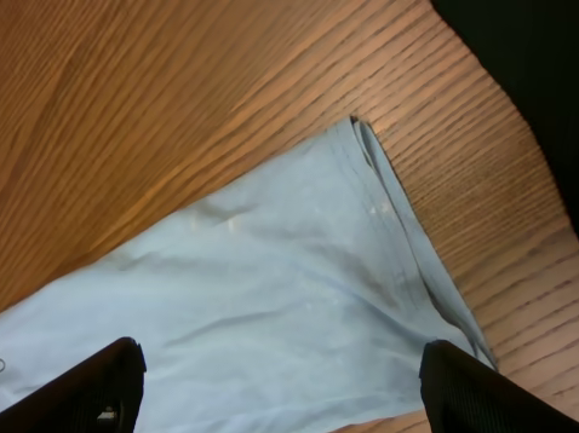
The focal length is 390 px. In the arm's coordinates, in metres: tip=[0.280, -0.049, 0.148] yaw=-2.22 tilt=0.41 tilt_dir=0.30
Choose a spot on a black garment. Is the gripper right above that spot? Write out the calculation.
Black garment: at (577, 53)
Spot straight below the gripper: (366, 229)
Gap right in the image ≈ 0.095 m
Gap up in the image ≈ 0.093 m
Image right, in the arm's axes = (cos(yaw), sin(yaw)) = (cos(-2.22), sin(-2.22)) = (-0.605, -0.797)
Image up, in the arm's axes = (-sin(yaw), cos(yaw)) = (0.797, -0.605)
Move = gap right × image right + gap up × image up = 0.095 × (-0.605, -0.797) + 0.093 × (0.797, -0.605) = (0.017, -0.132) m
Target = tip + move = (0.280, -0.049) + (0.017, -0.132) = (0.297, -0.181) m
Distance to move = √(0.017² + (-0.132)²) = 0.133 m
Lined up (within 0.02 m)? 0.133 ≥ 0.02, so no
